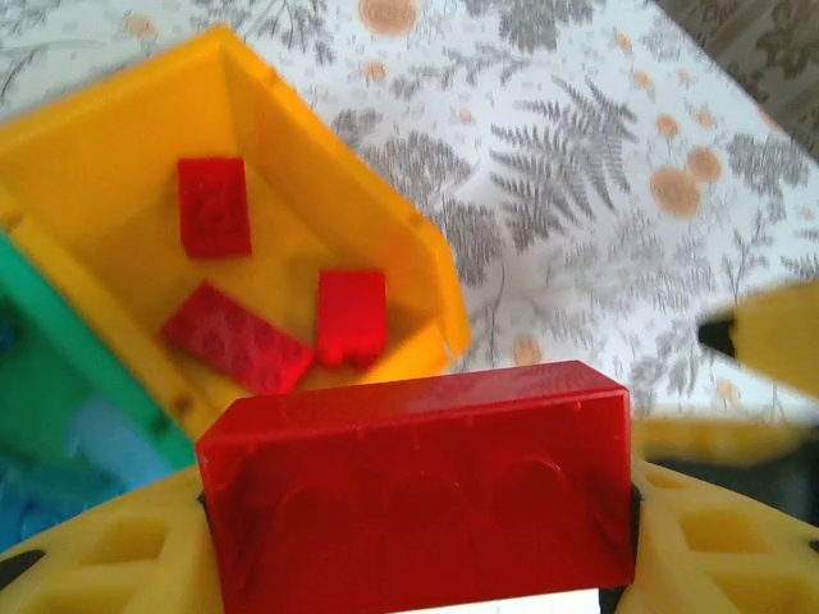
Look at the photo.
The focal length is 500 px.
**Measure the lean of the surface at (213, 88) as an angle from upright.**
3 degrees.

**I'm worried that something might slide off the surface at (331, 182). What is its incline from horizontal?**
88 degrees.

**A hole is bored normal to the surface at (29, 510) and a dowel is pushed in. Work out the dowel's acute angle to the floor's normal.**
4 degrees.

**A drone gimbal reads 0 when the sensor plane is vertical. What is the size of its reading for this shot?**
68 degrees.

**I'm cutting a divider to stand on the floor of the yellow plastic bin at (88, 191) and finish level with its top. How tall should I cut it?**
8 cm.

